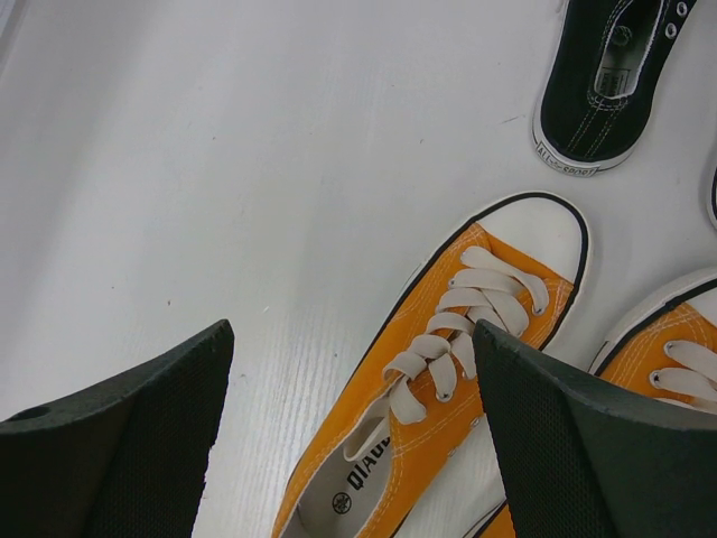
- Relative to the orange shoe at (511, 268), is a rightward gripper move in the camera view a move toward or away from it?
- toward
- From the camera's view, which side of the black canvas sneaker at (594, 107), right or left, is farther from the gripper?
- right
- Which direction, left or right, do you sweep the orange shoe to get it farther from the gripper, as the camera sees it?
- right
